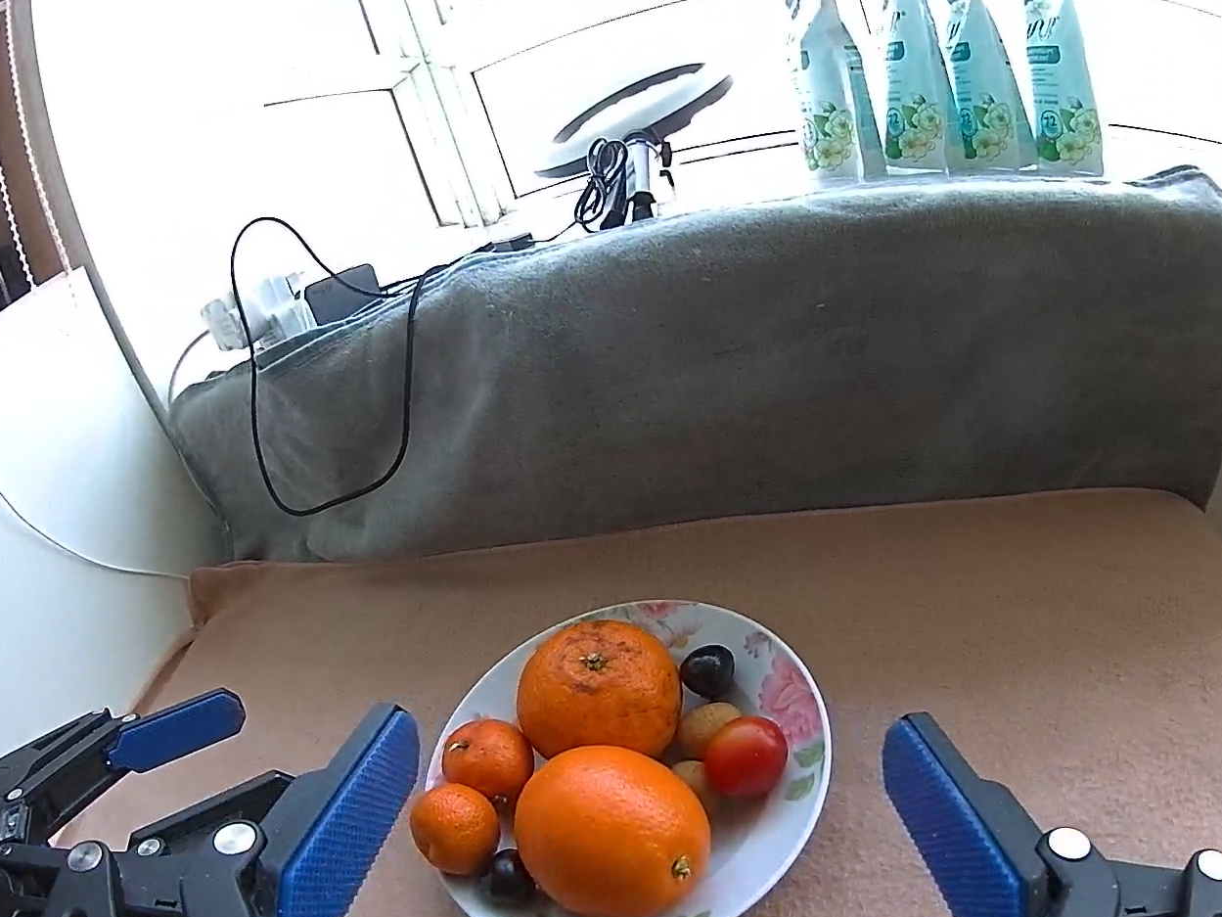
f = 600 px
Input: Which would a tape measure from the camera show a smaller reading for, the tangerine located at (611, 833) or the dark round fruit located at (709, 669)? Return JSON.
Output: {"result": "the tangerine"}
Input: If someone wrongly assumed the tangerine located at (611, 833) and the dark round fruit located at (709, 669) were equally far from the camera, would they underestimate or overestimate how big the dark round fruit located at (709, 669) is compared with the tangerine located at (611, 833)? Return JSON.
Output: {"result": "underestimate"}
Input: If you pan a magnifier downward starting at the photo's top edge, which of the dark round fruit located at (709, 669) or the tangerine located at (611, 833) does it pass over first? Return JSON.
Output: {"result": "the dark round fruit"}
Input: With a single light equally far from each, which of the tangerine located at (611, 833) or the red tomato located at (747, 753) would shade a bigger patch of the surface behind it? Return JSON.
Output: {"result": "the tangerine"}
